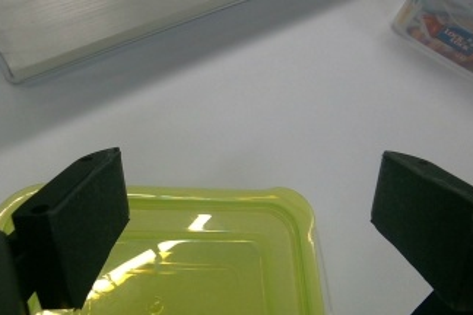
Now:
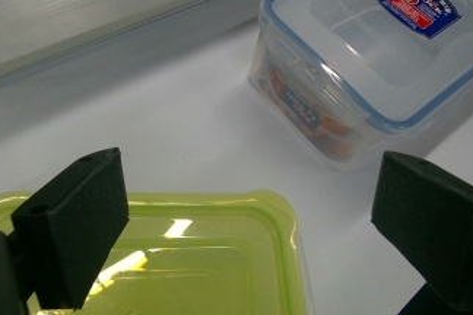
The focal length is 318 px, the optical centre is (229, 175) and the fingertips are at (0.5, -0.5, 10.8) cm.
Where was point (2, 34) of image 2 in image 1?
[34, 37]
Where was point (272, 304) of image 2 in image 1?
[289, 298]
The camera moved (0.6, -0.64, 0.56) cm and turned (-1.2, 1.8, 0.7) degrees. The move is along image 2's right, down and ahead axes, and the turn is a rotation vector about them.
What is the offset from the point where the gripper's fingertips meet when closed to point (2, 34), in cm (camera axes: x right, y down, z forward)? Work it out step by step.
Same point in image 1: (34, 37)
Lens distortion: small
Corrected for the turn = (34, 37) rotated by (1.2, -1.8, -0.7) degrees = (16, 29)
Parallax in x = 16 - 2 = 14 px
Pixels from centre = 16 - 229 = -213 px
Depth = (focal length * move right - pixels from centre * move ahead) / parallax = (318 * 0.6 - (-213) * 0.56) / 14 = (190.8 - (-119.28)) / 14 = 310.08 / 14 = 22.1 cm
Right of the camera: about -16.0 cm
Down from the camera: about -9.9 cm
Offset = (right, down, depth) - fingertips = (-16.0, -9.9, 22.1) - (0.5, -0.5, 10.8) = (-16.5, -9.4, 11.3) cm
Between the fingers? no
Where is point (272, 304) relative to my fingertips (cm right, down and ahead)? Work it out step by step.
Same point in image 1: (289, 298)
Lens distortion: small
Corrected for the turn = (289, 298) rotated by (1.2, -1.8, -0.7) degrees = (280, 289)
Parallax in y = 289 - 304 = -15 px
Pixels from centre = 289 - 175 = 114 px
Depth = (focal length * move down - pixels from centre * move ahead) / parallax = (318 * (-0.64) - 114 * 0.56) / (-15) = (-203.52 - 63.84) / (-15) = -267.36 / (-15) = 17.8 cm
Right of the camera = (x - centre x) * depth / focal length = (272 - 229) * 17.8 / 318 = 2.4 cm
Down from the camera = (y - centre y) * depth / focal length = (304 - 175) * 17.8 / 318 = 7.2 cm
Offset = (right, down, depth) - fingertips = (2.4, 7.2, 17.8) - (0.5, -0.5, 10.8) = (1.9, 7.7, 7.0) cm
Between the fingers? no
